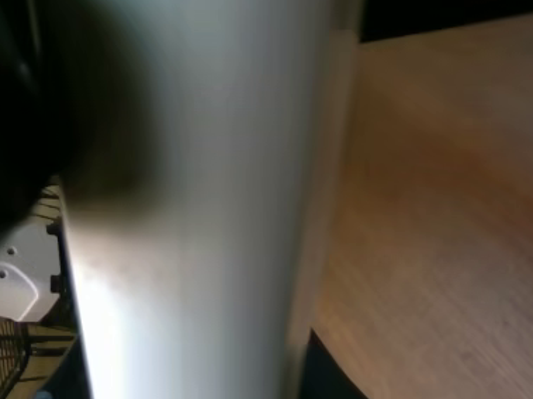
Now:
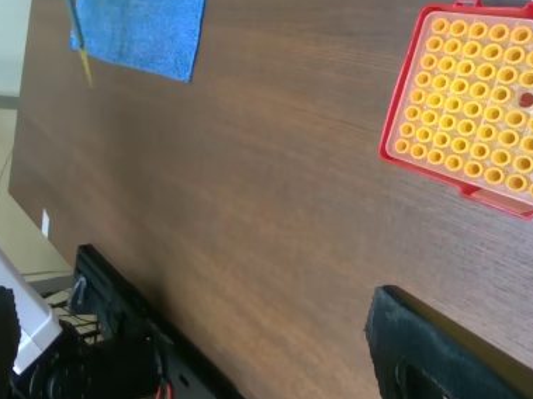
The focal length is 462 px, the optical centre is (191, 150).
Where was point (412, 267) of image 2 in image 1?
[520, 324]
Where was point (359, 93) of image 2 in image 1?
out of view
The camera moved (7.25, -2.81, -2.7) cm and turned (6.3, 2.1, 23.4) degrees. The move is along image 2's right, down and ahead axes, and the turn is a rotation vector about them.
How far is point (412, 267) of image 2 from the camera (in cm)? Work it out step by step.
Match in image 1: (520, 324)
Lens distortion: small
Without the rotation = (520, 324) rotated by (-6.3, -2.1, -23.4) degrees = (557, 232)
Disparity in x = 557 - 412 = 145 px
Pixels from centre = 557 - 191 = 366 px
Depth = (focal length * move right - pixels from centre * move ahead) / disparity = (462 * 7.25 - 366 * (-2.7)) / 145 = (3349.5 - (-988.2)) / 145 = 4337.7 / 145 = 29.9 cm
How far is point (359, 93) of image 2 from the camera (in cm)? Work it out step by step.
Match in image 1: out of view, so can't triangulate
Depth by eye: about 32.8 cm
